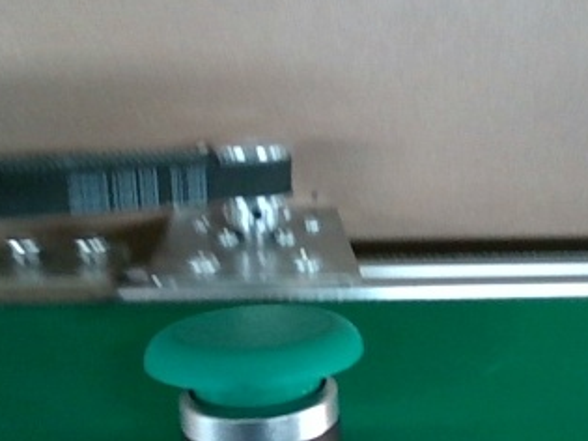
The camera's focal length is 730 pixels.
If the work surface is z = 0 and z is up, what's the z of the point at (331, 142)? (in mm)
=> Around 0 mm
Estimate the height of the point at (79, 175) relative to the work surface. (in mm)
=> Around 49 mm
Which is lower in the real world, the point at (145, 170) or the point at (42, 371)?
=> The point at (145, 170)
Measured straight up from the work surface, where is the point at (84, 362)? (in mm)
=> Around 69 mm
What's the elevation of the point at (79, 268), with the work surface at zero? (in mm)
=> Around 60 mm
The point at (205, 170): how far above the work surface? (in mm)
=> Around 41 mm
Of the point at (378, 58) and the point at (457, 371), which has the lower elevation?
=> The point at (378, 58)
